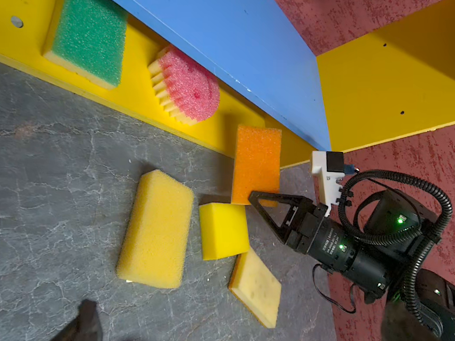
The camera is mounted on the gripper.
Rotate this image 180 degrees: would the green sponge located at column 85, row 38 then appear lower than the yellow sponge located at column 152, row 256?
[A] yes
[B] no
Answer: A
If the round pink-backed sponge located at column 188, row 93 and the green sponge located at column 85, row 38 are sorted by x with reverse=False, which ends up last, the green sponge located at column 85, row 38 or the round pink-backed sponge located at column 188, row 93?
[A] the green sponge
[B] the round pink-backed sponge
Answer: B
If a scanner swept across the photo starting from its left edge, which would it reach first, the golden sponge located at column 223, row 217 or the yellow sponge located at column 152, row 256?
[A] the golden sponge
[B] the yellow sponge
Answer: B
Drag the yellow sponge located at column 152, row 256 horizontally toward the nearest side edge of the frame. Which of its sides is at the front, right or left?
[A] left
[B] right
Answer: A
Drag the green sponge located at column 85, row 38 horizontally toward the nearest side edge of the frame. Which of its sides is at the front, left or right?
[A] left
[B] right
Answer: A
